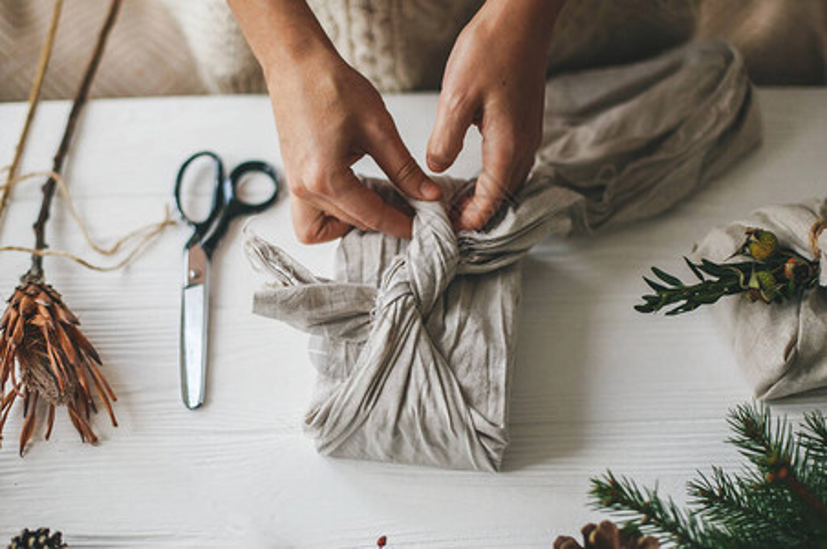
Query: the depth at the linen wrapped gift at pixel x=467, y=284?
(A) 11.7 inches
(B) 19.8 inches
(C) 33.5 inches
(D) 7.0 inches
Result: C
Query: At what distance from the camera does the fabric knot appear?
(A) 32.1 inches
(B) 52.6 inches
Result: A
Query: the camera and the spot at x=22, y=249 less than 20 inches apart?
(A) No
(B) Yes
Result: A
Query: For this image, determine the depth of the black handled scissors.
(A) 35.6 inches
(B) 21.5 inches
Result: A
Query: what depth is the green fir sprig at pixel x=734, y=279 at
(A) 19.5 inches
(B) 32.5 inches
(C) 54.2 inches
Result: B
